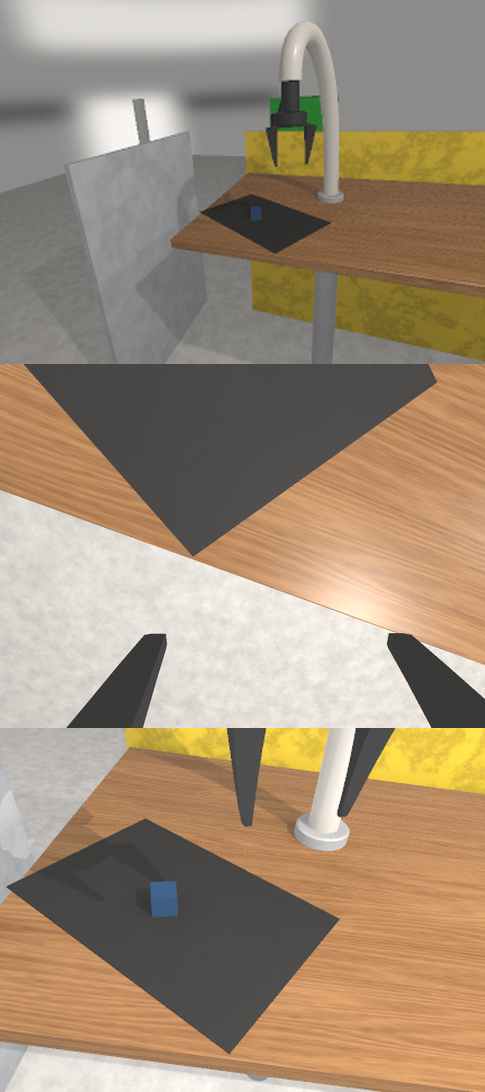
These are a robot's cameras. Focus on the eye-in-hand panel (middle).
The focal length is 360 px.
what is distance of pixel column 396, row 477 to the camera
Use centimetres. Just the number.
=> 30.4
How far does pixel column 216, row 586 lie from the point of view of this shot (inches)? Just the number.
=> 52.0
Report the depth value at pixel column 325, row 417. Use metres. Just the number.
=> 0.284
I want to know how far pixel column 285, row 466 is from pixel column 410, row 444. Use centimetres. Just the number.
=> 10.3
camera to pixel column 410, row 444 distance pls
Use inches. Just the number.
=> 11.6
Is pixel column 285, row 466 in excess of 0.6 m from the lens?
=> No.
